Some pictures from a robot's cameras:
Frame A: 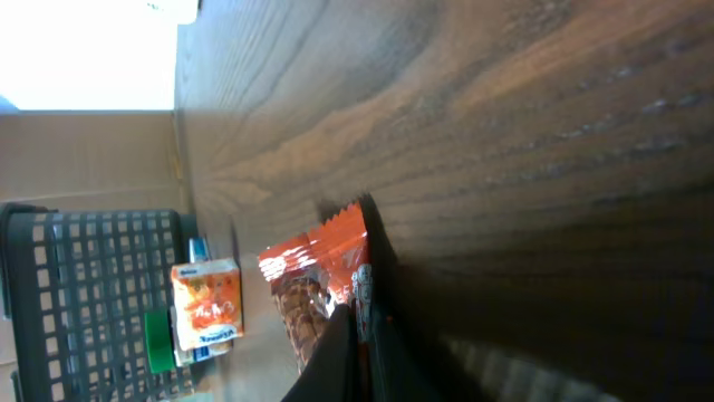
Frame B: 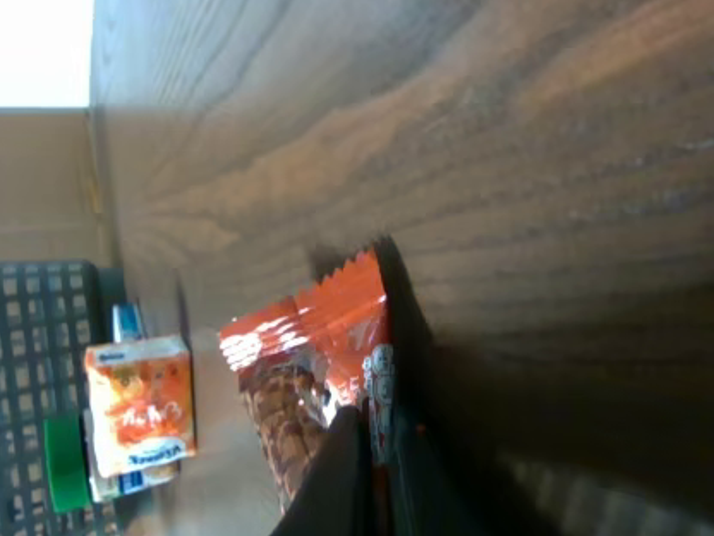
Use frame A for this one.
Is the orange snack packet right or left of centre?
left
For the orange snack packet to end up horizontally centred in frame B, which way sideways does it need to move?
right
